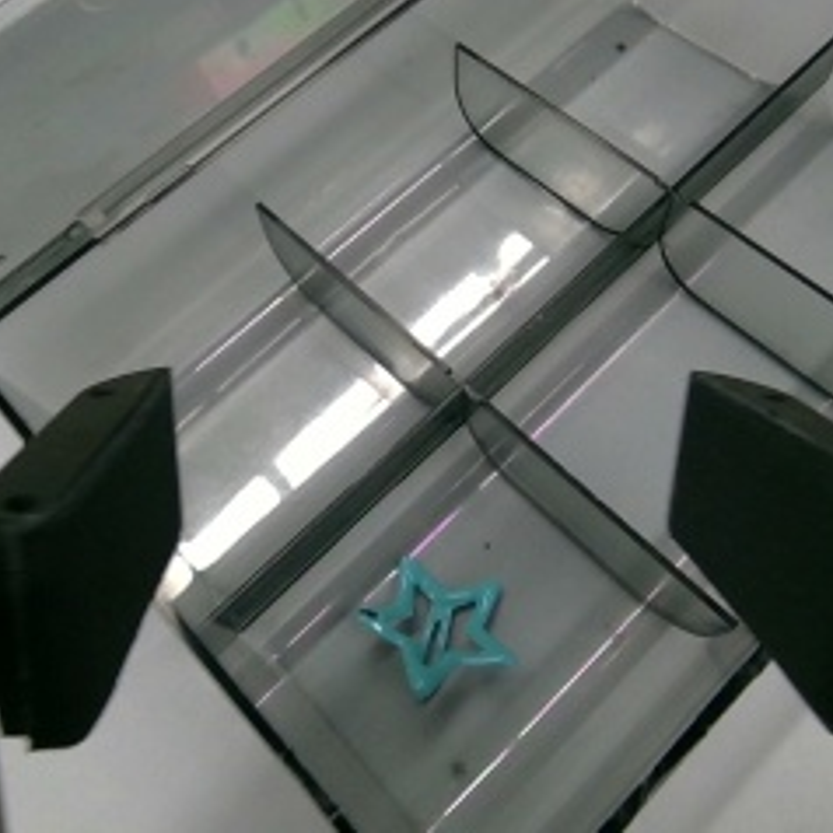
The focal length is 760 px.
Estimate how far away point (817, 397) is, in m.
0.157
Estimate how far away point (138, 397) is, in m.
0.083
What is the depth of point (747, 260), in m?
0.146
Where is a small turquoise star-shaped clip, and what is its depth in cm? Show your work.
Location: (432, 656)
Endpoints: (402, 565), (476, 668)
Span in pixels = sqrt((476 - 402)^2 + (668 - 565)^2) = 127 px
True span: about 2.3 cm
Distance from the camera = focal length * true span / span in pixels = 760 * 2.3 / 127 = 13.8 cm
